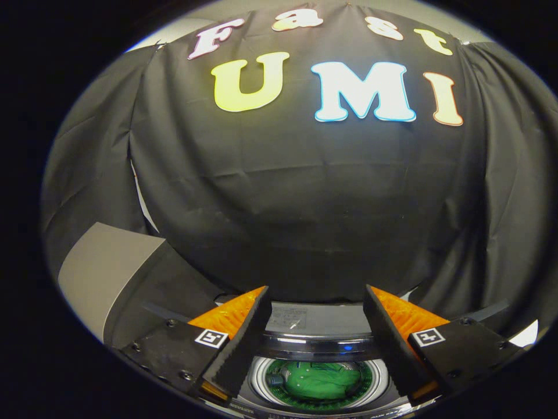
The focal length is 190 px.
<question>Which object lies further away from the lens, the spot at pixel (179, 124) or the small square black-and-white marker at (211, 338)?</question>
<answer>spot at pixel (179, 124)</answer>
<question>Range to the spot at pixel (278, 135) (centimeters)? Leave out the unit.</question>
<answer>66.2</answer>
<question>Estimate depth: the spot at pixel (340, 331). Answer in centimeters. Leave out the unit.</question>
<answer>26.5</answer>
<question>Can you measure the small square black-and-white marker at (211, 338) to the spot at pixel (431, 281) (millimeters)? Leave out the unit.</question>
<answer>1154</answer>
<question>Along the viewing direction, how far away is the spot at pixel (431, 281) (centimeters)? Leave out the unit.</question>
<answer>72.8</answer>
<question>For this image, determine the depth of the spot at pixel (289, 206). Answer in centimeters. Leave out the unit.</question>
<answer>76.4</answer>
